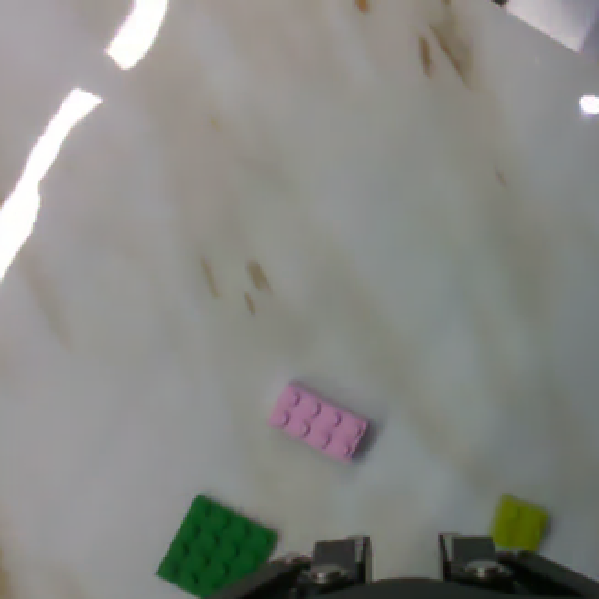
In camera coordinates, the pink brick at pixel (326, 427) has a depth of 11 inches.
